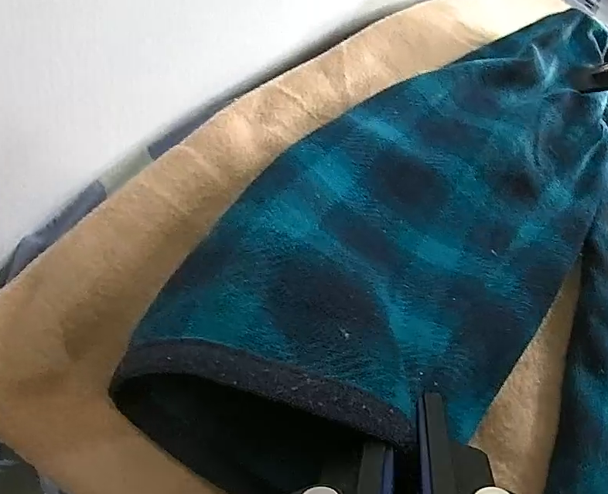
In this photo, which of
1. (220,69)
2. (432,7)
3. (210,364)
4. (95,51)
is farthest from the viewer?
(432,7)

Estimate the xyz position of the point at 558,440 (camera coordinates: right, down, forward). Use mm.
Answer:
(107, 83, 174)

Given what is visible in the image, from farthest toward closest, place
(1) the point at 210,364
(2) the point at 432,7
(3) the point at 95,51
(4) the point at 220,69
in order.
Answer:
(2) the point at 432,7, (4) the point at 220,69, (3) the point at 95,51, (1) the point at 210,364

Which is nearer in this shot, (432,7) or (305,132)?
(305,132)

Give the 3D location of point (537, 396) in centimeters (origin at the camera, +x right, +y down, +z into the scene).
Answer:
(10.0, 6.5, 18.4)

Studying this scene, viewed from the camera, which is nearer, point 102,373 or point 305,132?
point 102,373

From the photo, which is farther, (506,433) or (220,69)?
(220,69)

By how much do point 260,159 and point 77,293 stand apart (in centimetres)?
9.8

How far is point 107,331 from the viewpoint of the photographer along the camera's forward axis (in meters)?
0.155

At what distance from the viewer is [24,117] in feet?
0.514

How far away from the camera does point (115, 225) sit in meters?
0.176

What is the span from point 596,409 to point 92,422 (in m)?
0.207

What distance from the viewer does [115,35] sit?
173 millimetres

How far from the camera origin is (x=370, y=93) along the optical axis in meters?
0.265

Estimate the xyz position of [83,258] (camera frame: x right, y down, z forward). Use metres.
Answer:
(-0.082, 0.003, 0.165)

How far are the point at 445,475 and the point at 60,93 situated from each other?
0.183m

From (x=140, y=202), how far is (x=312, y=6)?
0.580ft

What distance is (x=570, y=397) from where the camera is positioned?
18.5 cm

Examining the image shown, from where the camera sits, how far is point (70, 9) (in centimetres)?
14.4

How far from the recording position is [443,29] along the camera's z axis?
34.2cm

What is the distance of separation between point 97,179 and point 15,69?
83 mm

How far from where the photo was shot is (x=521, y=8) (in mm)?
448

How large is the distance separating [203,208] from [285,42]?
0.497 feet
